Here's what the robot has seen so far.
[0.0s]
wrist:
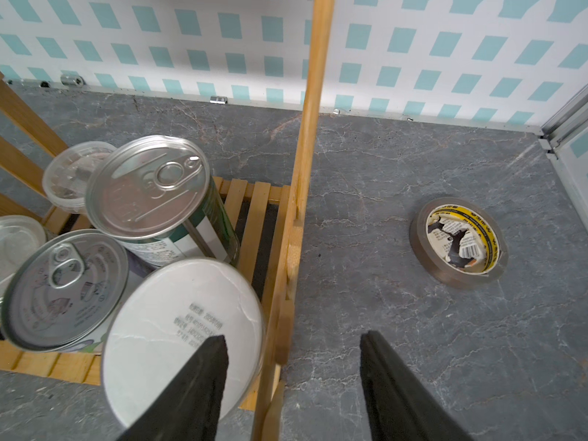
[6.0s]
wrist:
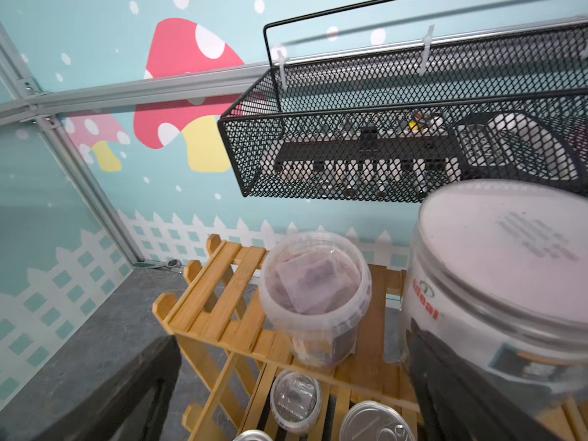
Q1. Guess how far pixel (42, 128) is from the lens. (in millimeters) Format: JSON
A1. {"estimate_mm": 502}

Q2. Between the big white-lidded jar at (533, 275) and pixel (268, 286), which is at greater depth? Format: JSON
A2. {"estimate": "pixel (268, 286)"}

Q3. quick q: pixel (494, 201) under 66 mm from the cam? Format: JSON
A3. {"estimate": false}

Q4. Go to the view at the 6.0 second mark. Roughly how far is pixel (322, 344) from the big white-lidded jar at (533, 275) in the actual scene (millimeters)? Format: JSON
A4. {"estimate_mm": 99}

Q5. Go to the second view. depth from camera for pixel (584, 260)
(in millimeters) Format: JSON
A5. {"estimate_mm": 95}

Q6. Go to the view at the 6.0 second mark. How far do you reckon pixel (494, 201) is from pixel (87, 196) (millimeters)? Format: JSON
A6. {"estimate_mm": 776}

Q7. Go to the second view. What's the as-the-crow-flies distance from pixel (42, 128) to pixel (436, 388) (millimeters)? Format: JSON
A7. {"estimate_mm": 742}

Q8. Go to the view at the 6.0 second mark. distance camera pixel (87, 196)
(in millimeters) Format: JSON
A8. {"estimate_mm": 603}

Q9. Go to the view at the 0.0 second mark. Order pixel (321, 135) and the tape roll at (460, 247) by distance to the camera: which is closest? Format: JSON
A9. {"estimate": "tape roll at (460, 247)"}

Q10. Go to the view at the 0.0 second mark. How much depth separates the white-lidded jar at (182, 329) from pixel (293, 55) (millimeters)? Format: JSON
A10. {"estimate_mm": 237}

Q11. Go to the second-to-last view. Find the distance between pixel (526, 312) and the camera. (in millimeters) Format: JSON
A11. {"estimate_mm": 271}

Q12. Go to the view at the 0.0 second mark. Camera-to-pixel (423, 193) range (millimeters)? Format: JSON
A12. {"estimate_mm": 337}

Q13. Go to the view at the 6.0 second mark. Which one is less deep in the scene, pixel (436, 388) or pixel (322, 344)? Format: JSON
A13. {"estimate": "pixel (436, 388)"}

